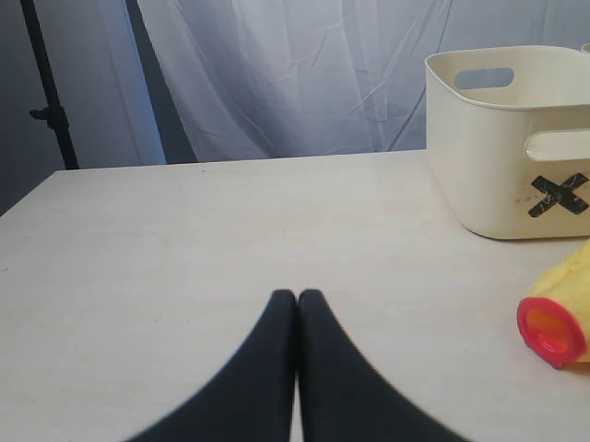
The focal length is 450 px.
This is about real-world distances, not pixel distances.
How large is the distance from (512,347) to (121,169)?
583mm

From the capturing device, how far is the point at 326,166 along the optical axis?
25.78 inches

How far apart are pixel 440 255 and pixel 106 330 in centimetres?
31.8

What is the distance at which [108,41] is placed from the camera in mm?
936

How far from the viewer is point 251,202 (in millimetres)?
580

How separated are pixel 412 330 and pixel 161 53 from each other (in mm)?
750

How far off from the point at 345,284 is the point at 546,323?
0.164 m

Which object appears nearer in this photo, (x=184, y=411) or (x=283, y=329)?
(x=184, y=411)

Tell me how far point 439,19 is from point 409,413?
0.754 m

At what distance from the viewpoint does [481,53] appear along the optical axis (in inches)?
23.24

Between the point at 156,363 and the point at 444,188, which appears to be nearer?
the point at 156,363

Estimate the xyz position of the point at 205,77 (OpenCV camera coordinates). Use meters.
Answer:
(-0.175, -0.241, 0.897)

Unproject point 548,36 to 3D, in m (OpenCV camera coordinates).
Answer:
(0.401, -0.259, 0.725)

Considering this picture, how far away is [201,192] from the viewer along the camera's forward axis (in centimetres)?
61.5

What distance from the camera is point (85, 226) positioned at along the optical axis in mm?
559

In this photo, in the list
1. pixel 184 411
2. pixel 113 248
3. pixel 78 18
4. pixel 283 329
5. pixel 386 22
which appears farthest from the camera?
pixel 78 18

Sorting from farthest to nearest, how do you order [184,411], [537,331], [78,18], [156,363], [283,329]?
[78,18], [156,363], [537,331], [283,329], [184,411]

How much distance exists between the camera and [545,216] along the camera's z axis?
1.437 feet

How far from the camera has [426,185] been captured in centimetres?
58.0

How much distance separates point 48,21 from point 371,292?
874 millimetres

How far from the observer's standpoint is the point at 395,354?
349 mm

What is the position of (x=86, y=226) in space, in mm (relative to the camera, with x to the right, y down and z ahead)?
(-255, 32, 561)

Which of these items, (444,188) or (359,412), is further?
(444,188)
